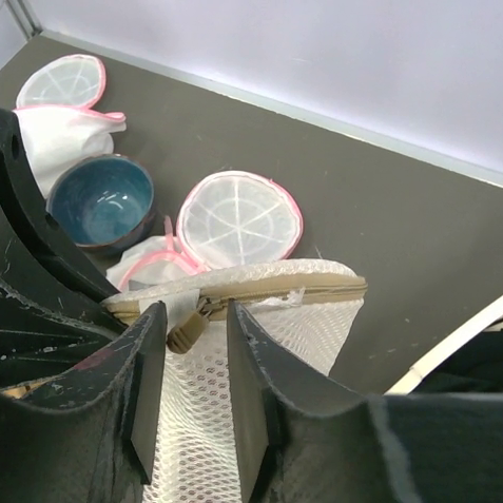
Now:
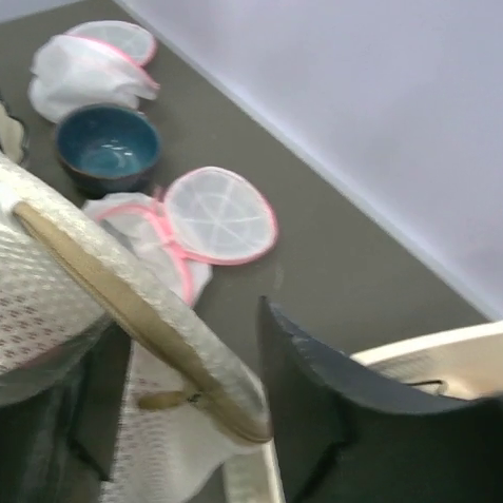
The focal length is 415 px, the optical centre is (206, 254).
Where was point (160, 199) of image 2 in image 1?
[174, 234]
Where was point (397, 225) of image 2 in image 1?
[426, 145]
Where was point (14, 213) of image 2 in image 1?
moved
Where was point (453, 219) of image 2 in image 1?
[489, 118]
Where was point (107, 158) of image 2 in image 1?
[106, 210]
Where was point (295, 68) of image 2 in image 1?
[252, 28]
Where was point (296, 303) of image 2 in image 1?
hidden
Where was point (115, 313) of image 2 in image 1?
moved
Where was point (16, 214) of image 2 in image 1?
moved
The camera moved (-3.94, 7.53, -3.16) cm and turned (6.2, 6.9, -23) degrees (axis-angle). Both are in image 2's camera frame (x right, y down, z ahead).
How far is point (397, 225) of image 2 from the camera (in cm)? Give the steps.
In image 1: (426, 145)
Lens distortion: small
Corrected for the turn = (426, 145) rotated by (-6.2, -6.9, 23) degrees = (379, 274)
Parallax in y = 274 - 225 = 49 px
Pixels from centre = 274 - 254 = 20 px
Depth = (focal length * move down - pixels from centre * move ahead) / parallax = (415 * 7.53 - 20 * (-3.16)) / 49 = (3124.95 - (-63.2)) / 49 = 3188.15 / 49 = 65.1 cm
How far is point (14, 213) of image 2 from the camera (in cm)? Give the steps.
In image 1: it moved, so can't triangulate
Depth ~ 10.3 cm
